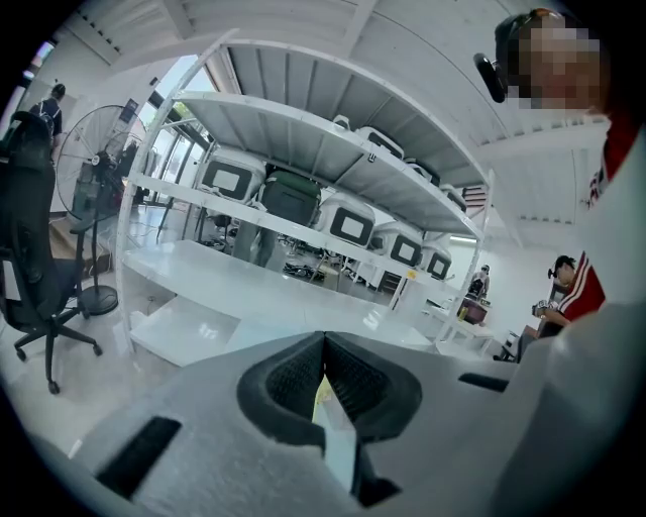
**Question:** camera to the point at 206,243 distance pls
A rough figure will do.
**Answer:** Around 1.87 m.

**Question:** Is the distance from the camera to the point at 363,322 greater than the distance to the point at 348,191?
**Answer:** no

**Question:** Along the viewing direction, how far away is the point at 434,187? A rough figure will do.
**Answer:** Looks like 0.61 m.

